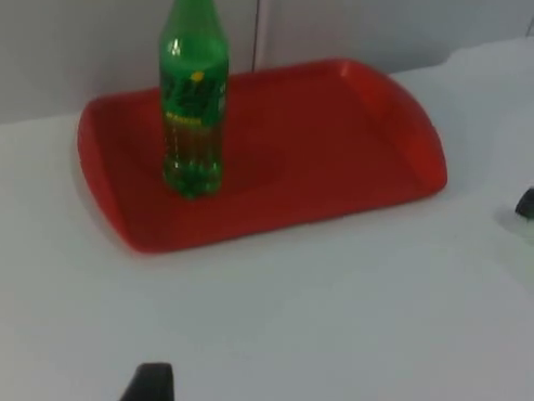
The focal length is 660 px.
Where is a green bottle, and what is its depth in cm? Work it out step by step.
Pixel: (193, 55)
Edges: (160, 75), (226, 75)
Apparent size = 226 - 160 = 66 px
True size ≈ 5.9 cm
Distance = focal length × true size / apparent size = 660 × 5.9 / 66 = 59.0 cm
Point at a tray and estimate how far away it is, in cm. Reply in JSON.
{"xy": [328, 140], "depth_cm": 75.3}
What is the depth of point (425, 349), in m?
0.568
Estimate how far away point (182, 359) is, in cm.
55.8
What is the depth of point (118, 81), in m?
0.774
